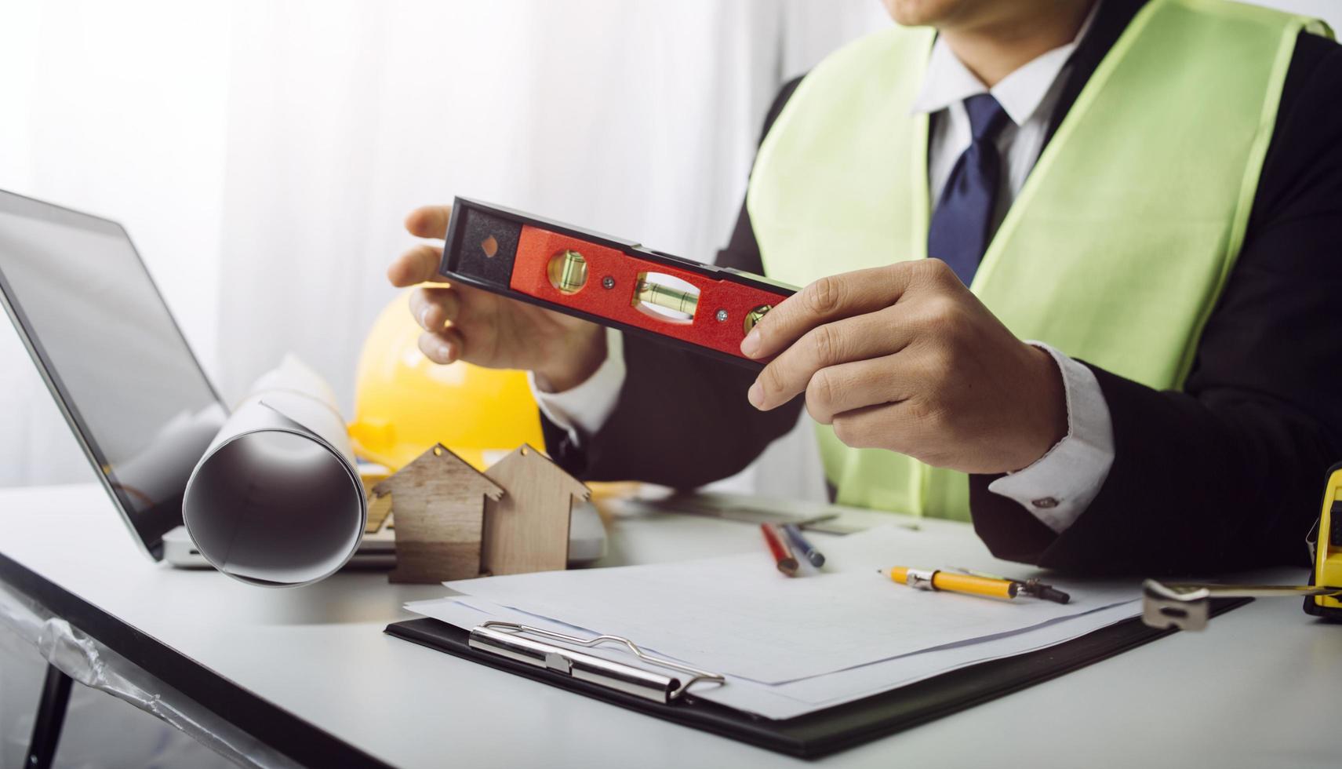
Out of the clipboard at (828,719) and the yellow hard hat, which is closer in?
The clipboard

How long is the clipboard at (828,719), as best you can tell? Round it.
0.35 m

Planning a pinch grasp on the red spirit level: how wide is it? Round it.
0.04 m

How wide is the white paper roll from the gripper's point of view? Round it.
0.09 m

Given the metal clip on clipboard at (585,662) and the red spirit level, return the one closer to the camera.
The metal clip on clipboard

